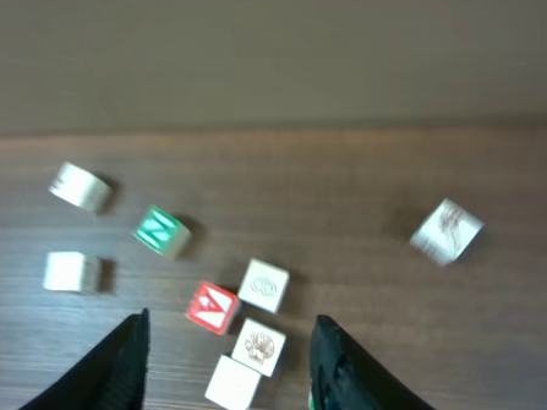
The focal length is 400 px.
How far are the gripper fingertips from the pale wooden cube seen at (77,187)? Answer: 11.7 inches.
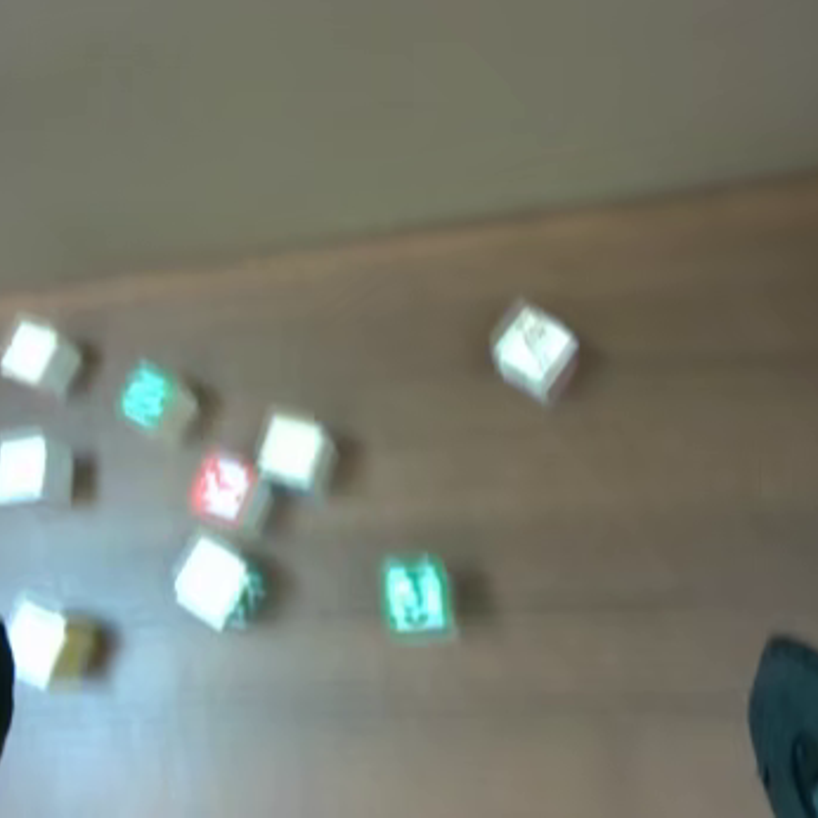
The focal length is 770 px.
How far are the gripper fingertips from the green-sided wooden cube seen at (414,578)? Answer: 11.0 inches.
